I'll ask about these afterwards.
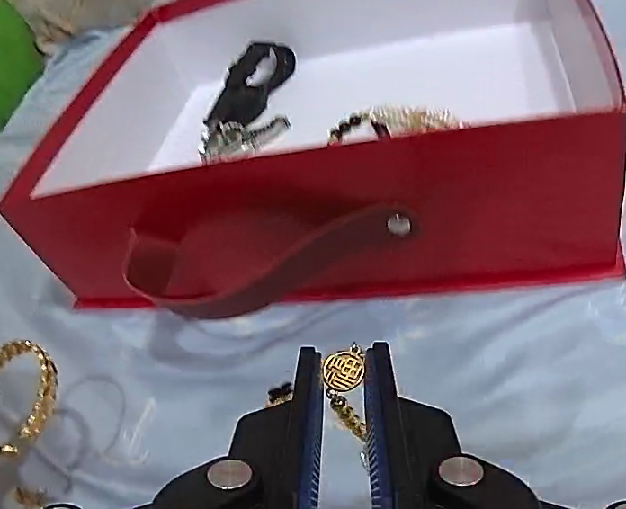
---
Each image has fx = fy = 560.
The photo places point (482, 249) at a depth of 236 millimetres.
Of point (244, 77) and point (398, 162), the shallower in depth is point (398, 162).
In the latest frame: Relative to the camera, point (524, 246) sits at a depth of 230 millimetres.
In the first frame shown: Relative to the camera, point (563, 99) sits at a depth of 310 millimetres.
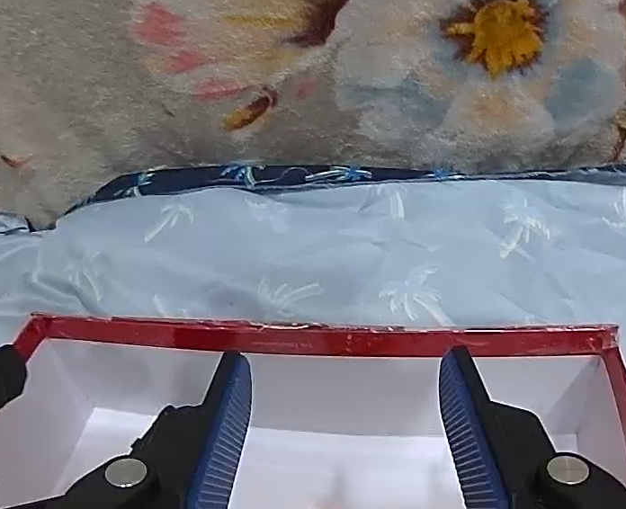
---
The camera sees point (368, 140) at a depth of 431 millimetres.
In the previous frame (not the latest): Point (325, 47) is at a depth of 433 millimetres.
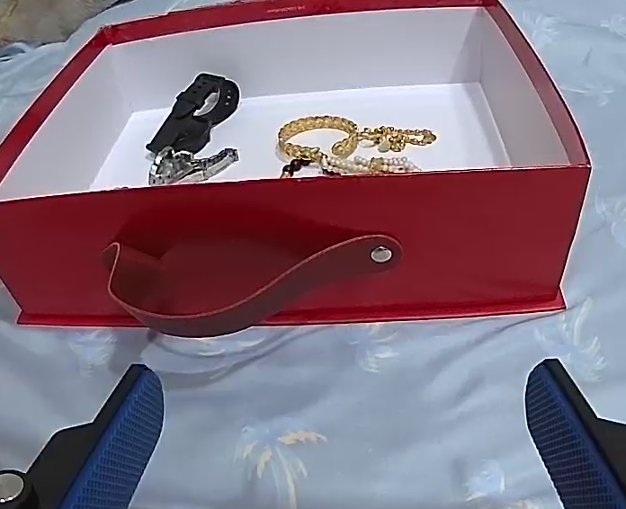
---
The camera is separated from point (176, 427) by 258 millimetres.
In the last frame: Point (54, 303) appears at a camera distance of 308 millimetres.
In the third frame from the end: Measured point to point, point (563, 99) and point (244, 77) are 230 millimetres apart.
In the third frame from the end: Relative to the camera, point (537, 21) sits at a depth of 374 millimetres.
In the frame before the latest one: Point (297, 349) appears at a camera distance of 274 millimetres.
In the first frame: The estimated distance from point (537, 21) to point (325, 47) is 172 millimetres.
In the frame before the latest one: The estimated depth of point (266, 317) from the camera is 376 millimetres.
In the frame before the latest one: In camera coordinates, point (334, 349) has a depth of 269 millimetres.
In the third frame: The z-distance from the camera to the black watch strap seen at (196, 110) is 418 millimetres.
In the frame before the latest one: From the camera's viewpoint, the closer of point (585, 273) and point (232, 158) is point (585, 273).
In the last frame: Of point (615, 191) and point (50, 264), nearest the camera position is point (50, 264).
